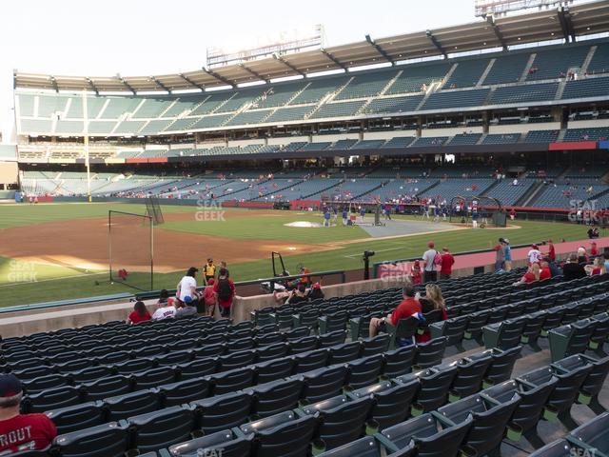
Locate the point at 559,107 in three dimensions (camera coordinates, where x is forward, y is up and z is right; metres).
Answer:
(57.69, 14.28, 29.95)

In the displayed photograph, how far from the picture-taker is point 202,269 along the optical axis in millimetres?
24391

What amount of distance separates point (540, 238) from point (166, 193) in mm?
59858

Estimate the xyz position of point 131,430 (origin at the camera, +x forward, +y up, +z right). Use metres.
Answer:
(4.53, -1.87, -1.60)

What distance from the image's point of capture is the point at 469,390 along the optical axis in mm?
6137

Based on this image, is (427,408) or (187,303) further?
(187,303)

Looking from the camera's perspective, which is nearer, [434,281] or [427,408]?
[427,408]

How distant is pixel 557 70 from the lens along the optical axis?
2359 inches

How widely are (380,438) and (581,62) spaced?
67598mm

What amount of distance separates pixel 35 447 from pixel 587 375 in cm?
574

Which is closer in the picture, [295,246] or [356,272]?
[356,272]

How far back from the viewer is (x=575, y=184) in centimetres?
5119

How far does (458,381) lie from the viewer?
19.7 feet

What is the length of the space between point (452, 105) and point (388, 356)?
60944mm

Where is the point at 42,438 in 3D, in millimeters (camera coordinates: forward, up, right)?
(4109, -1759, -2197)

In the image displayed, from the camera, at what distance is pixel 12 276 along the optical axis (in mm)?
22547

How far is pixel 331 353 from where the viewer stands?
7.36 m

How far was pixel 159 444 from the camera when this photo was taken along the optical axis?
4.73 m

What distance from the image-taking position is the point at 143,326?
11.3 meters

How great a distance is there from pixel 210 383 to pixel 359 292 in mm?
11946

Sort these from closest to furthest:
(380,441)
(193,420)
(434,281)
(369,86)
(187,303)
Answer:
(380,441) < (193,420) < (187,303) < (434,281) < (369,86)

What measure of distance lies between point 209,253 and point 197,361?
893 inches

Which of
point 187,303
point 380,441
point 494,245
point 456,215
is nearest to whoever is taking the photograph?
point 380,441
